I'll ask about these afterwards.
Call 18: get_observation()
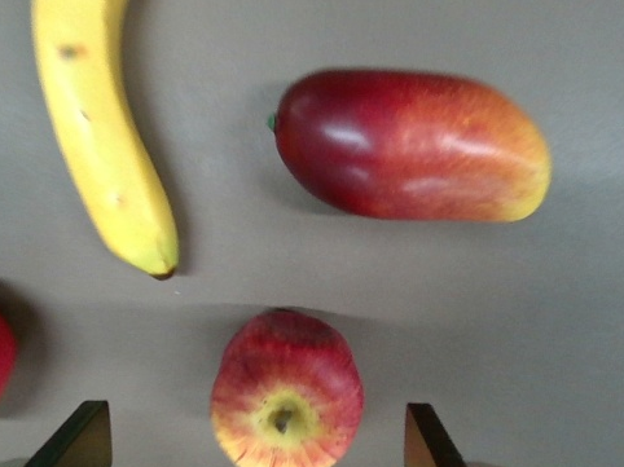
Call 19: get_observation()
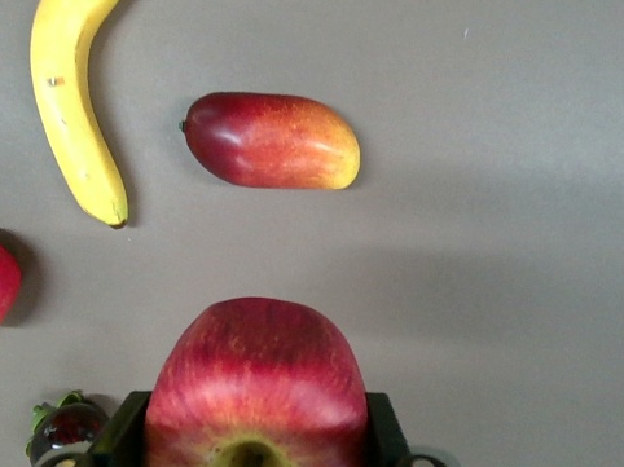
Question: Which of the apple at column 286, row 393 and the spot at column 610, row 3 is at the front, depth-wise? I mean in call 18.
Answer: The apple at column 286, row 393.

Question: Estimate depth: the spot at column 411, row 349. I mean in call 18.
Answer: 26.7 centimeters.

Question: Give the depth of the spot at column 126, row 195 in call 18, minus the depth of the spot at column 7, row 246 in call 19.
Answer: -16.3 centimeters.

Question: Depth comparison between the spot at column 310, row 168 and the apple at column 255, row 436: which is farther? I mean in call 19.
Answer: The spot at column 310, row 168.

